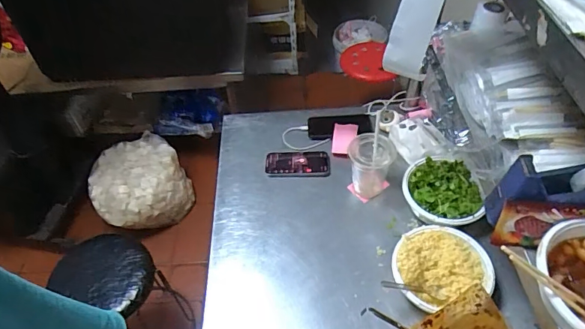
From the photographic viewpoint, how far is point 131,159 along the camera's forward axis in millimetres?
1707

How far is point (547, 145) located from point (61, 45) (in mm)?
1512

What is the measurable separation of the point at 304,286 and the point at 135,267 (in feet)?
2.007

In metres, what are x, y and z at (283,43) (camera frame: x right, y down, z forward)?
(-0.054, -0.702, 2.500)

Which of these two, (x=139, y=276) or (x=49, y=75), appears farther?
(x=49, y=75)

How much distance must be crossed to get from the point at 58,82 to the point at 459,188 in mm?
1365

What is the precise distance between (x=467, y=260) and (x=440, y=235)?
6.4 centimetres

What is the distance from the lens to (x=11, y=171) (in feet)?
5.483

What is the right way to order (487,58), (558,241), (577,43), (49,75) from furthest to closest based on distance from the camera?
(49,75) > (487,58) > (558,241) > (577,43)

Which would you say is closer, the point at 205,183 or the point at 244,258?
the point at 244,258

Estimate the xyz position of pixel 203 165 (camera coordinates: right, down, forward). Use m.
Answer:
(-0.406, 0.007, 1.971)

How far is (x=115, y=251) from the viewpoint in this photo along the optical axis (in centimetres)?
121.3

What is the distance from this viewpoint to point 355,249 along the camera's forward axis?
0.860m

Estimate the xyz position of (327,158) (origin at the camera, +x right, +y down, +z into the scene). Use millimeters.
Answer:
(82, -14, 1002)

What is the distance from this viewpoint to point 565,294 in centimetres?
49.0

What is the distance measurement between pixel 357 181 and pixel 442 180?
17.6 centimetres

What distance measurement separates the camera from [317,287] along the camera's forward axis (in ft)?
2.640

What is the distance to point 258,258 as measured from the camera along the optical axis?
851 millimetres

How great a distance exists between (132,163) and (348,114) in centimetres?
97.4

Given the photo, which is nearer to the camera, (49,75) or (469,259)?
(469,259)

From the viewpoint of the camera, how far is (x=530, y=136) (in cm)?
69.7

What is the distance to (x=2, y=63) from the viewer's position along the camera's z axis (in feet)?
4.997

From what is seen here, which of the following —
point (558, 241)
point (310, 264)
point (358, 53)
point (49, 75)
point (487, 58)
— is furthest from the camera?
point (358, 53)
